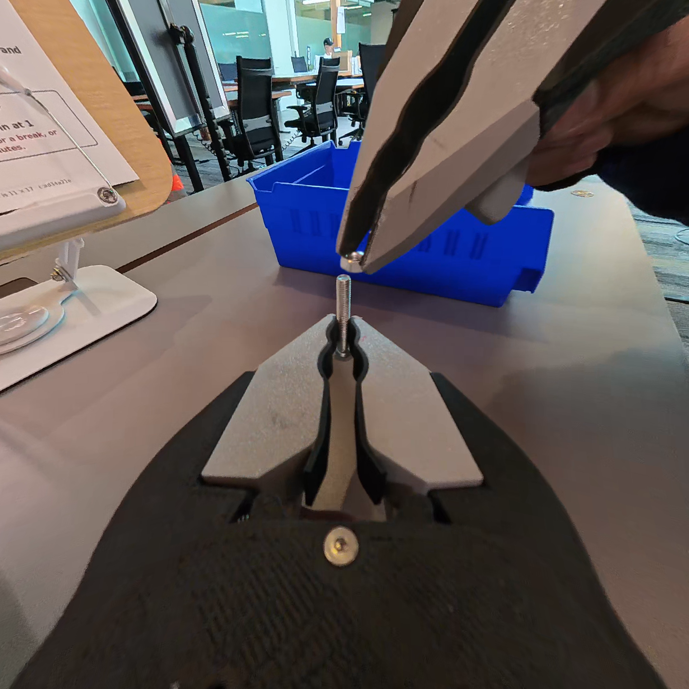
> The blue bin @ x=449, y=264 is how far from the camera? Round it.
11 inches
> From the camera's viewpoint, is the silver bolt @ x=342, y=298 closer in than the spot at pixel x=491, y=261?
Yes
> Depth of the spot at pixel x=6, y=537 from the viewer? Round it.
6 inches
> Depth of the small silver nut @ x=351, y=260 from the viewer? Round it.
4 inches
> which is deeper the white sign stand @ x=74, y=305 or the spot at pixel x=197, y=453
The white sign stand @ x=74, y=305
> I want the one farther from the camera, the grey table @ x=522, y=373 or the spot at pixel x=248, y=478.
The grey table @ x=522, y=373
> How far away from the viewer does the spot at pixel x=113, y=479 sit? Round it.
7 inches
